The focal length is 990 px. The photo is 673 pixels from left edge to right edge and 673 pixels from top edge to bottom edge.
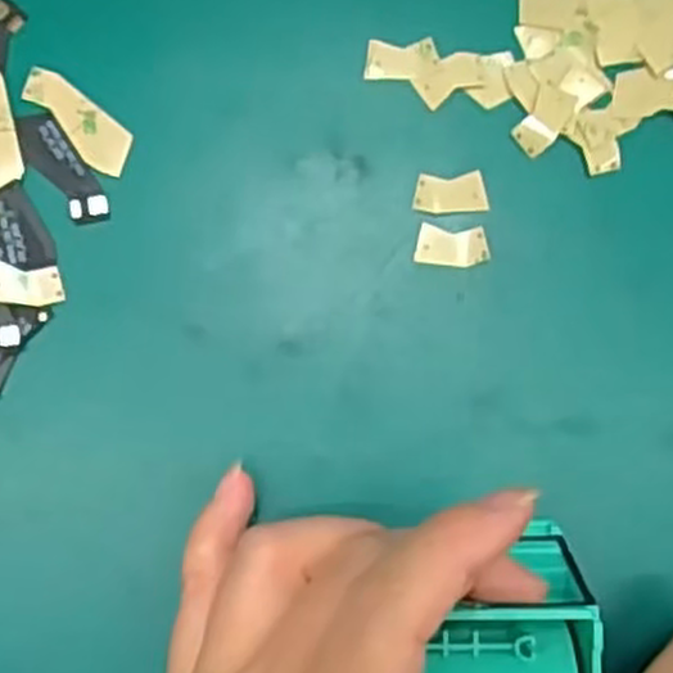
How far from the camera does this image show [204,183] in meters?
0.28

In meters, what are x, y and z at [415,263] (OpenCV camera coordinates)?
(0.022, -0.020, 0.280)

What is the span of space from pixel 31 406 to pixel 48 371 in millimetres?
11

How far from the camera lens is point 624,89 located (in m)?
0.28

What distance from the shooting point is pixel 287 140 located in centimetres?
28.4

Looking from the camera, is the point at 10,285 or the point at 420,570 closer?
the point at 420,570

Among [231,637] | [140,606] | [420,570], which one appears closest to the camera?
[420,570]

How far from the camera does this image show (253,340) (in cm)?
27.7

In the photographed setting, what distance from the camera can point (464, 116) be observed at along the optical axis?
284 mm

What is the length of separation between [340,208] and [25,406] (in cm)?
10.4

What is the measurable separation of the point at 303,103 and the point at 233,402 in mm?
87

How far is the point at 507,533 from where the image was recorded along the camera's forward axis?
0.21 meters

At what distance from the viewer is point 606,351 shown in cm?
27.4

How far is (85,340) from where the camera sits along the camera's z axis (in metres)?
0.28

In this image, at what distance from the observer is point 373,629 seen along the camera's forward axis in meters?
0.20

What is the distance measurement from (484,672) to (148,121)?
17.4 centimetres

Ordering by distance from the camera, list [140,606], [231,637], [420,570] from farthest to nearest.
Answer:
[140,606]
[231,637]
[420,570]

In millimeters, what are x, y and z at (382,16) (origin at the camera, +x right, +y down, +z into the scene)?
(13, -92, 288)

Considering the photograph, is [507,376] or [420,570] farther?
[507,376]

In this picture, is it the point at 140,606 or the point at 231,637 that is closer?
the point at 231,637

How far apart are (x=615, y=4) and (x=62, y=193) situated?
0.17 meters

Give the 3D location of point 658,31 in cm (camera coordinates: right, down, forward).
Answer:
(9.1, -8.6, 28.4)

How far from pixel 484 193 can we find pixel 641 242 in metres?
0.05
